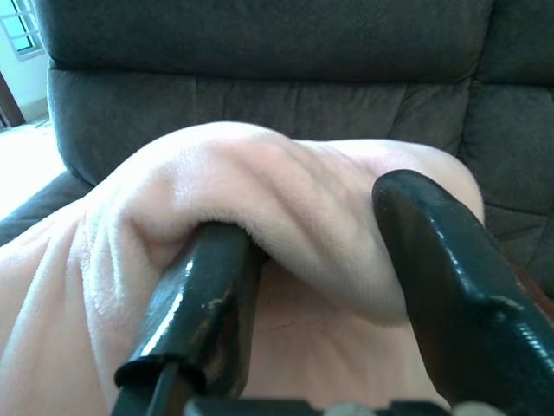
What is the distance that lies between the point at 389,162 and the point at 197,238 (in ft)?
0.258

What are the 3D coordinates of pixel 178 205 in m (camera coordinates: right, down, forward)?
(-0.019, 0.001, 0.068)

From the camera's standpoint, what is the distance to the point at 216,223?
0.222 feet

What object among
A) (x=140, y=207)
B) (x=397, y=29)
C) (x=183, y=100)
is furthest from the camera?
(x=183, y=100)

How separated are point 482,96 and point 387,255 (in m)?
0.559

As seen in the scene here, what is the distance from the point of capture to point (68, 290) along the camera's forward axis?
0.086 meters

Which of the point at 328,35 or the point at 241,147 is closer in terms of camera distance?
the point at 241,147

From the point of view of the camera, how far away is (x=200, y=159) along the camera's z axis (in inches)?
2.90

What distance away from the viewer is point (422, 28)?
0.473 metres

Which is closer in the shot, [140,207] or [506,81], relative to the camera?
[140,207]

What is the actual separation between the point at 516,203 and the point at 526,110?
14.0 centimetres

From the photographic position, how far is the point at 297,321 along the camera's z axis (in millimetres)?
97

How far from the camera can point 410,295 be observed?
7.3 cm

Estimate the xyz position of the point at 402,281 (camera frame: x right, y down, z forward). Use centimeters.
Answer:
(2.8, 1.8, 7.7)

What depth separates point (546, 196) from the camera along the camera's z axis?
0.528 m

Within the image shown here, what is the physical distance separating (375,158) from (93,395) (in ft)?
0.352

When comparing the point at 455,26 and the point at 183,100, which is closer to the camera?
the point at 455,26

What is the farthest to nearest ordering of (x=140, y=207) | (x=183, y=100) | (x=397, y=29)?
(x=183, y=100) → (x=397, y=29) → (x=140, y=207)

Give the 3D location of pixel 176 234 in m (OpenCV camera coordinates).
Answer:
(-0.020, 0.006, 0.069)

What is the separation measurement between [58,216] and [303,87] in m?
0.474

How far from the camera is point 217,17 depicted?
48.3 centimetres

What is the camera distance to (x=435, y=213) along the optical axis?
6.8cm

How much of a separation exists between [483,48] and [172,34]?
449mm
